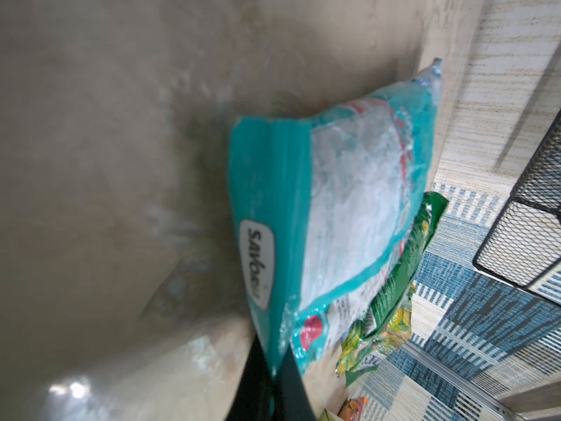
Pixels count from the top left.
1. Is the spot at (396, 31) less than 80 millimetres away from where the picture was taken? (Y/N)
N
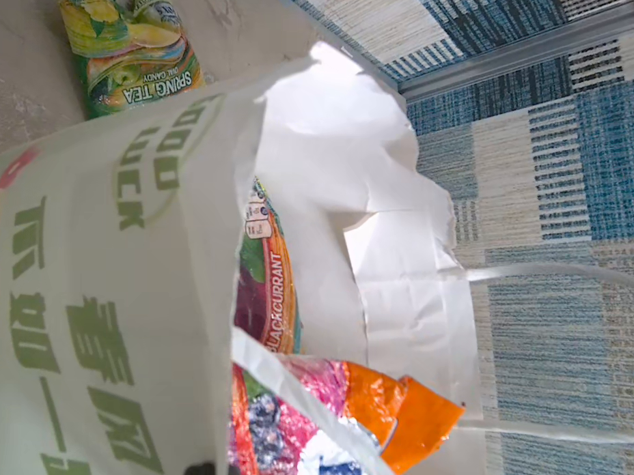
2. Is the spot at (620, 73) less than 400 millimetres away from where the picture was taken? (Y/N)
N
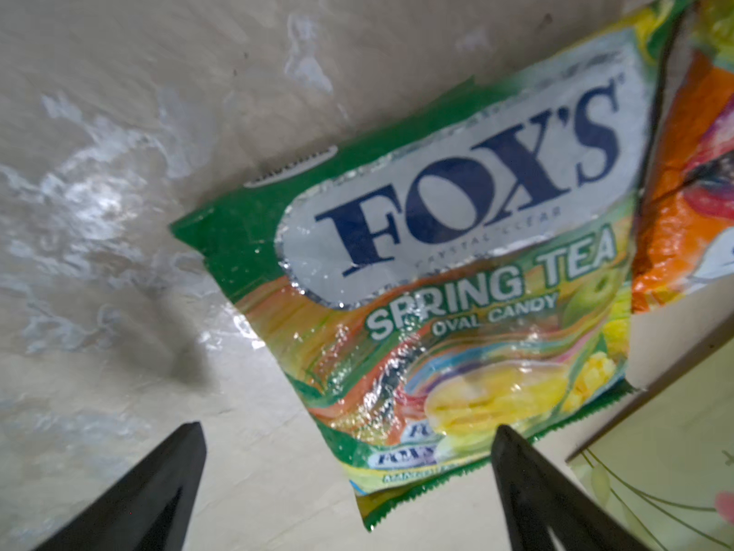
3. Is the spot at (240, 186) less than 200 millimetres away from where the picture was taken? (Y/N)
Y
